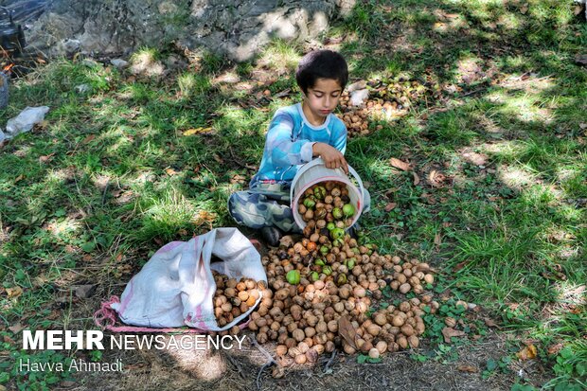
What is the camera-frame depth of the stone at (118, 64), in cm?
569.1
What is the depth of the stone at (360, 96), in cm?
498.0
